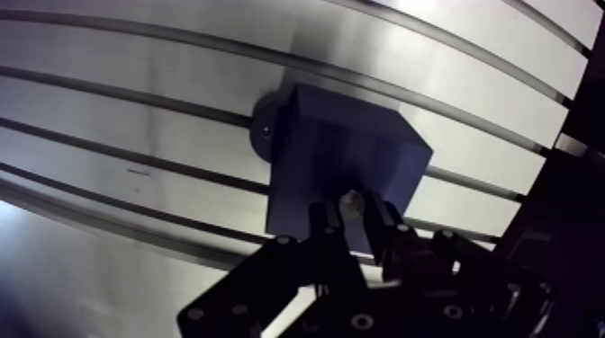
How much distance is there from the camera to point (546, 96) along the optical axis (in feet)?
0.737

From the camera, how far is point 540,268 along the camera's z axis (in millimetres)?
1675

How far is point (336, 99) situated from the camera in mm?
209

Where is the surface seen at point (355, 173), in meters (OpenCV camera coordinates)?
(0.034, 0.000, 0.177)

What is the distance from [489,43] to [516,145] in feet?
0.308

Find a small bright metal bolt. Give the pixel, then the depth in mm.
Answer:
(353,201), 177 mm

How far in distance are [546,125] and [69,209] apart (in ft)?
1.439

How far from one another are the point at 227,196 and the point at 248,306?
0.570 feet

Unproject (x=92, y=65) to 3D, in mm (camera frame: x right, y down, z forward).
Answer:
(-146, -80, 216)

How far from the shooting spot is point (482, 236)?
293 millimetres

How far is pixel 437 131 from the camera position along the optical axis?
0.242 meters

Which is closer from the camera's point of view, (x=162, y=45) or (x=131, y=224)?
(x=162, y=45)

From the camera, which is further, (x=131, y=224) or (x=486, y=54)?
(x=131, y=224)

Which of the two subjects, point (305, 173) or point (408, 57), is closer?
point (305, 173)

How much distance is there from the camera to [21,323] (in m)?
0.363

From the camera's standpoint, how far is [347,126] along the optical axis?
6.58 inches

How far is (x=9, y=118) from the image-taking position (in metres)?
0.233

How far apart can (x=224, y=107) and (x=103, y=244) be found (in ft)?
0.576
